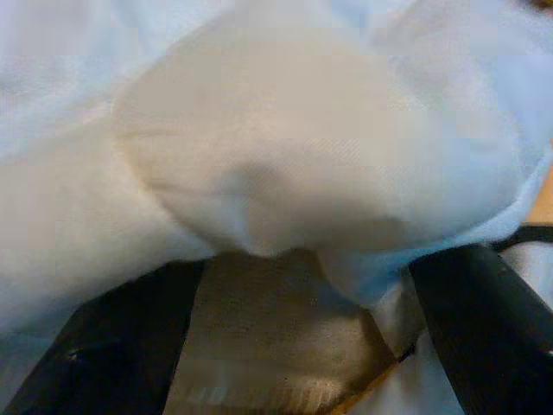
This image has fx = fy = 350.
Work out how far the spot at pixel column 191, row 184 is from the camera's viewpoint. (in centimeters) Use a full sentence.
The spot at pixel column 191, row 184 lies at roughly 5.4 cm from the camera.

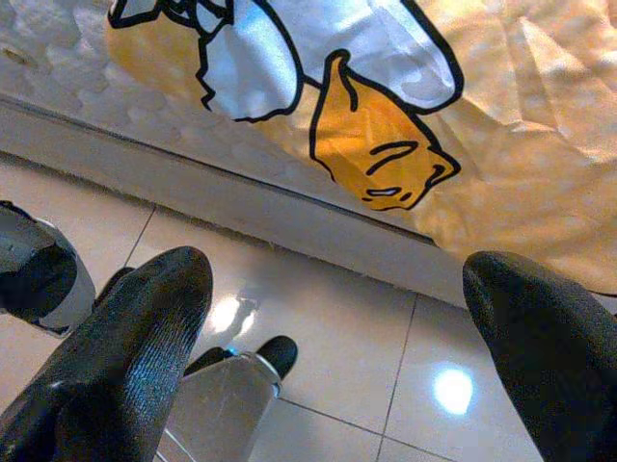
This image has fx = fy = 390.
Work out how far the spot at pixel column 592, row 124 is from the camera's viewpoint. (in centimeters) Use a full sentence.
The spot at pixel column 592, row 124 lies at roughly 25.4 cm from the camera.

